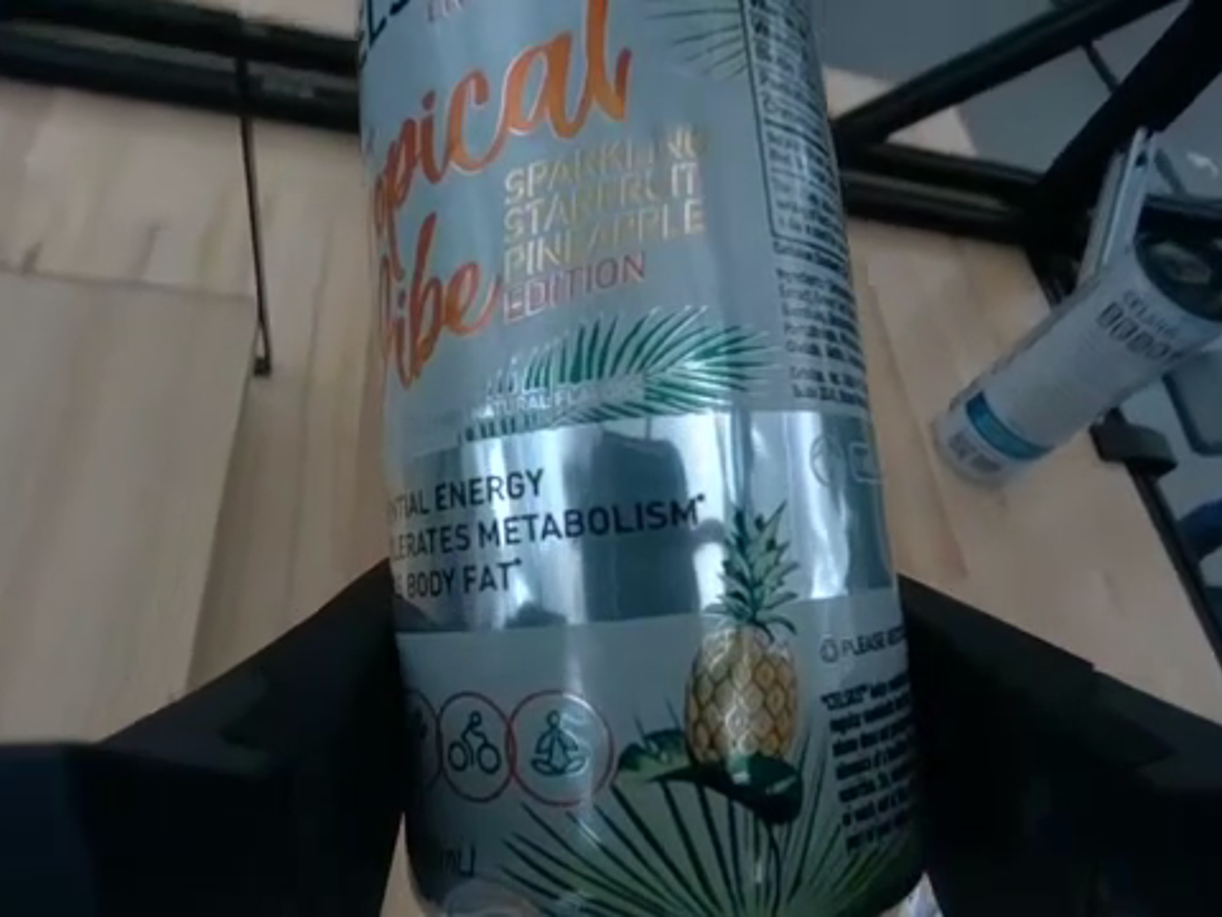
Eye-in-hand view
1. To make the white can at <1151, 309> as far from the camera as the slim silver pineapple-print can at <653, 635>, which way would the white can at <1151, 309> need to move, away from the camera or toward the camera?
Toward the camera.
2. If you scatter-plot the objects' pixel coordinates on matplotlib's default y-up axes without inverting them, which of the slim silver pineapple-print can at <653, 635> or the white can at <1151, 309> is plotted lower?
The white can.
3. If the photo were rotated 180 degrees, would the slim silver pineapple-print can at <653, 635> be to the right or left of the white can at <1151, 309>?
Right.
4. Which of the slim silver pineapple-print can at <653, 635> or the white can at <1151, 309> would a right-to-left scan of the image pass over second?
The slim silver pineapple-print can.
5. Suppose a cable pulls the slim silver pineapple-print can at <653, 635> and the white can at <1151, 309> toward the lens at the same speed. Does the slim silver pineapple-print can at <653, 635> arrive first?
Yes.
